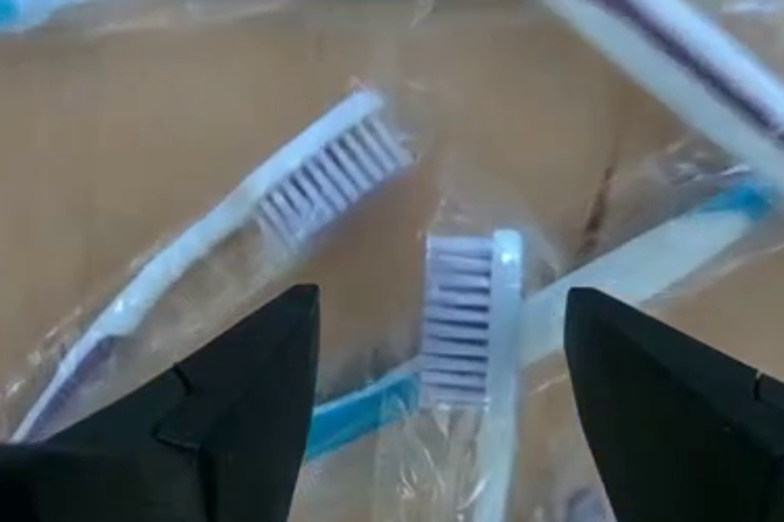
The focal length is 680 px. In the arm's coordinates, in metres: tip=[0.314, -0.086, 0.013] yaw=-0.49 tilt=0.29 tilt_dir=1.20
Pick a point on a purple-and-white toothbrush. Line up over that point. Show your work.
Purple-and-white toothbrush: at (674, 53)
Where the gripper would land: (440, 313)
Error right in the picture: about 0.036 m
Error up in the picture: about 0.042 m
Picture right, in the arm's axes = (cos(yaw), sin(yaw)) = (cos(-0.49), sin(-0.49)) = (0.882, -0.471)
Picture up, in the arm's axes = (-sin(yaw), cos(yaw)) = (0.471, 0.882)
Move = error right * picture right + error up * picture up = 0.036 * (0.882, -0.471) + 0.042 * (0.471, 0.882) = (0.052, 0.020) m
New position = tip + move = (0.314, -0.086) + (0.052, 0.020) = (0.366, -0.066) m
Distance to move = sqrt(0.052^2 + 0.020^2) = 0.056 m
Lined up before the move (within 0.02 m)? 0.056 >= 0.02, so no
